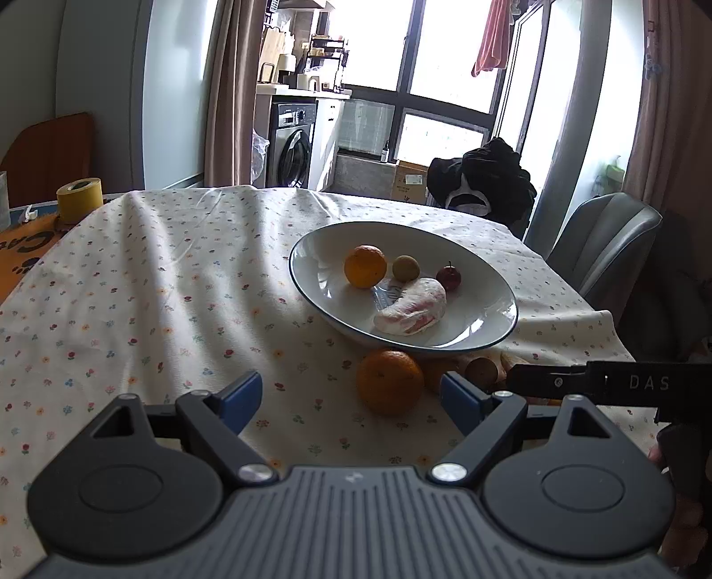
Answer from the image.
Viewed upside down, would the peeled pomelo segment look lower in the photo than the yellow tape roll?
no
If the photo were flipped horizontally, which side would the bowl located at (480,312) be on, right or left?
left
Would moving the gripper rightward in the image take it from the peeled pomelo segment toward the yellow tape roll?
no
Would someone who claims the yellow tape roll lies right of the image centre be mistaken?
yes
